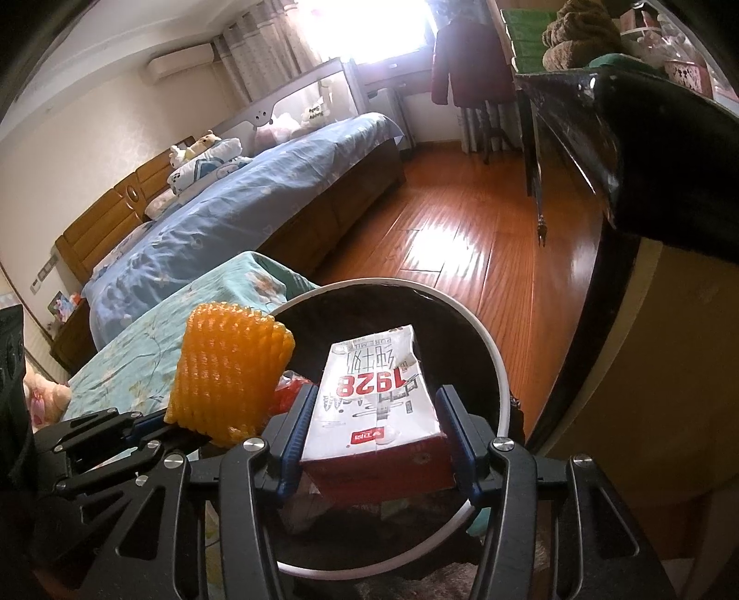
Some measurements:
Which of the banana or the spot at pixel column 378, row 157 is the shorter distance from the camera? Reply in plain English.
I can't see the banana here.
Find the carton and give the pixel.
column 376, row 401
Out of the spot at pixel column 208, row 188 and the spot at pixel column 303, row 226, which is closer in? Reply in plain English.
the spot at pixel column 303, row 226
